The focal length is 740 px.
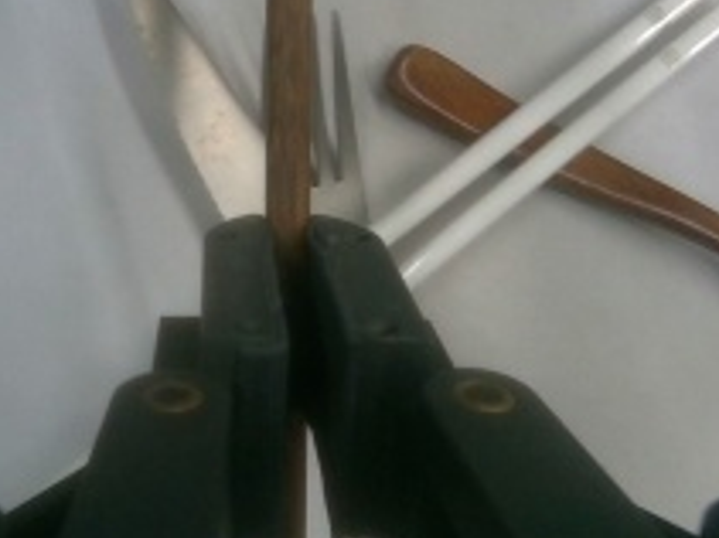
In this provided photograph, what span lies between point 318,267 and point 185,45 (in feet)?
0.315

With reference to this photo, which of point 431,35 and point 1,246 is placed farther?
point 431,35

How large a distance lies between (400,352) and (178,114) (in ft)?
0.347

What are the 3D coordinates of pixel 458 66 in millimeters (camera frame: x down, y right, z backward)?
(-50, 24, -187)

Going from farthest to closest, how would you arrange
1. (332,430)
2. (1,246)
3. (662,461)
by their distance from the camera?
(662,461), (1,246), (332,430)

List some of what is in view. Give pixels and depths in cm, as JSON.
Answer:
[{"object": "brown wooden chopstick", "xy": [287, 22], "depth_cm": 8.4}]

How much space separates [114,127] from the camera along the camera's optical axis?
168 mm

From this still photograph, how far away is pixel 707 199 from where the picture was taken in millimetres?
212

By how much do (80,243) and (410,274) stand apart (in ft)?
0.255

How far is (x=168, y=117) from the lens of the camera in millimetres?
171

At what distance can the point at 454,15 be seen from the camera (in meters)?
0.196

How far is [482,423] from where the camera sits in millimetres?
66

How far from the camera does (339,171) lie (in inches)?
7.09

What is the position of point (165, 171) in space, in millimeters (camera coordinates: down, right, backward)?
(-23, -46, -170)

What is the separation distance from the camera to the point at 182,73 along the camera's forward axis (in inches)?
6.23

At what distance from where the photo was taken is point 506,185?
0.185 m

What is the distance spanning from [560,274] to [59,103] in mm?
130

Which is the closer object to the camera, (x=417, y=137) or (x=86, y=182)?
(x=86, y=182)
